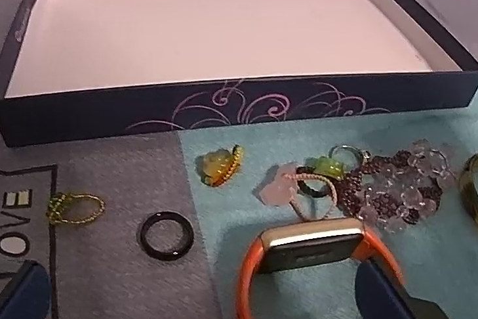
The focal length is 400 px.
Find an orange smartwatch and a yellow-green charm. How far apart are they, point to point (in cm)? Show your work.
Orange smartwatch: at (308, 301), depth ≈ 14.7 cm
Yellow-green charm: at (218, 165), depth ≈ 18.5 cm
Difference in the image plane ≈ 6.3 cm
Depth difference = 18.5 − 14.7 = 3.8 cm
Straight-line distance = √(difference in the image plane² + depth difference²) = √(6.3² + 3.8²) = 7.4 cm
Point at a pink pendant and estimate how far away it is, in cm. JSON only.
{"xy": [279, 188], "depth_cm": 18.3}
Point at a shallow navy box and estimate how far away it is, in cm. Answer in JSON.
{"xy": [239, 113], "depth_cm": 20.3}
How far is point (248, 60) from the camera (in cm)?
24.9
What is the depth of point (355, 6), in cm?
31.9
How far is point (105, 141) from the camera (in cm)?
19.8
